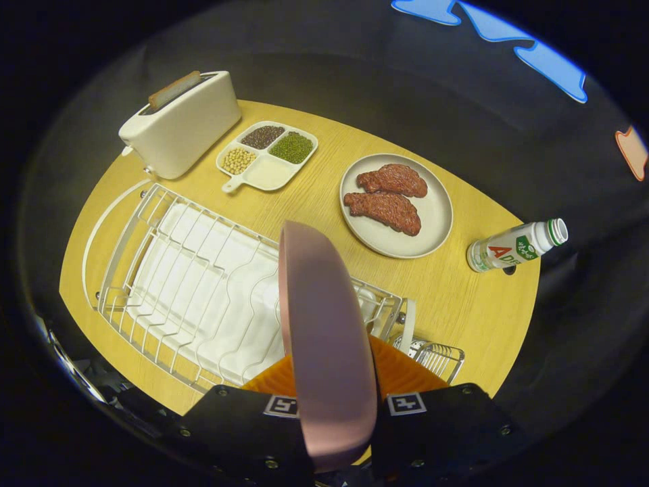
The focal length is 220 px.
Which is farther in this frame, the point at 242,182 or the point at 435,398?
the point at 242,182

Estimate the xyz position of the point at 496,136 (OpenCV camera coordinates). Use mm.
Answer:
(322, -245, 281)

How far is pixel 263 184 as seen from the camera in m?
0.350

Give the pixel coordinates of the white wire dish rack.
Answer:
(190, 284)

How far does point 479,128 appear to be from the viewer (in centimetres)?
29.0

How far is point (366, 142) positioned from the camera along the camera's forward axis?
41.1cm

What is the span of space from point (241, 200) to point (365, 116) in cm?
32.0

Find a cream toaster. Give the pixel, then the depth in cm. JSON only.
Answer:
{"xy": [184, 125], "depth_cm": 25.7}

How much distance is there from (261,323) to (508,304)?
0.459m

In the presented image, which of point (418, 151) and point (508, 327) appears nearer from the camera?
point (508, 327)

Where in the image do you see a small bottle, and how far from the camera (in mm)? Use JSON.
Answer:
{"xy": [515, 247], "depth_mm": 225}

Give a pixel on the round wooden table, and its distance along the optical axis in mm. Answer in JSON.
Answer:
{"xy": [312, 203], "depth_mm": 352}

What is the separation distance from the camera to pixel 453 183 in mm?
395

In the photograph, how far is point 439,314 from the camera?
302 millimetres

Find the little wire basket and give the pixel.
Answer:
[441,359]

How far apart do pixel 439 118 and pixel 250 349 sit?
0.557 metres

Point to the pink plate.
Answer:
(322, 338)

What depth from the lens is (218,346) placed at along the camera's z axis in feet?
0.858

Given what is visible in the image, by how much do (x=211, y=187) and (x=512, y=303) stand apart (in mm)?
638

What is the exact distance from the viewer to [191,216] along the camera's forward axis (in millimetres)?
317

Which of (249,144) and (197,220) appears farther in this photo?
(249,144)

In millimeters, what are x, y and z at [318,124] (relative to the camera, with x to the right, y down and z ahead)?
(-21, -299, 419)

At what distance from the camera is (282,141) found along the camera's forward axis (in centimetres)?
37.7
